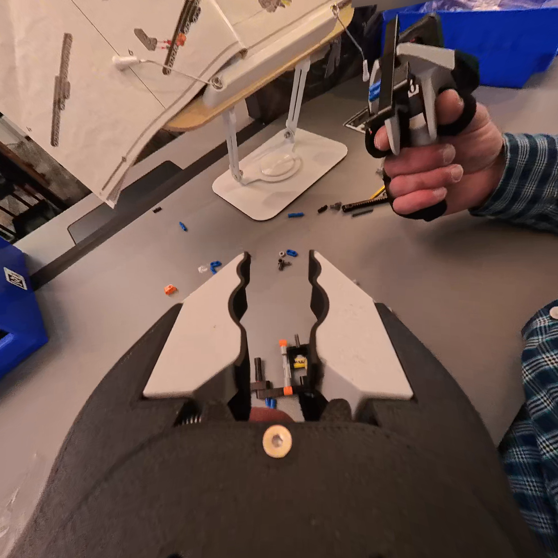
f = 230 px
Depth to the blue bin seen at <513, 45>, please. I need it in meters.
About 0.381 m
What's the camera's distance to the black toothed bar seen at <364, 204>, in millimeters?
About 348 mm
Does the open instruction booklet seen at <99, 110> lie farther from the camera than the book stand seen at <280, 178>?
No
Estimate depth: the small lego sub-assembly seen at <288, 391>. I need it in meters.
About 0.234 m
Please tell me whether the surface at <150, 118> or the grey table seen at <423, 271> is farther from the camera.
The grey table seen at <423, 271>
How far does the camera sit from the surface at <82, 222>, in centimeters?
About 48.2 cm
